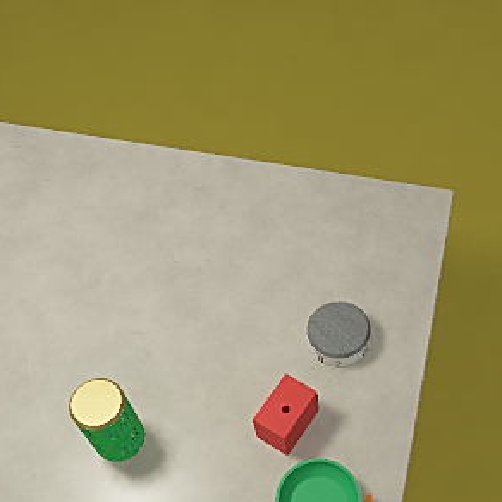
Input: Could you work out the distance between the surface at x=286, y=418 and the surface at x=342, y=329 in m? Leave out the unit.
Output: 0.156
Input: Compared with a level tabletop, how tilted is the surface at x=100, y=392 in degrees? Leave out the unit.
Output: 0
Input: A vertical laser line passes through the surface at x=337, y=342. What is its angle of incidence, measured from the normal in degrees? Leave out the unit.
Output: 0
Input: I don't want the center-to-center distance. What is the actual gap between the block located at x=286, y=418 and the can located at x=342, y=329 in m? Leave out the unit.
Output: 0.058
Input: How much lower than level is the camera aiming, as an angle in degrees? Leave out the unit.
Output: 58
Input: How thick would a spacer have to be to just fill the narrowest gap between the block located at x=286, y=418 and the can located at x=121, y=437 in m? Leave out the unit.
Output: 0.144
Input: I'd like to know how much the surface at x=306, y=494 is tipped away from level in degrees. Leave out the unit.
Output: 0
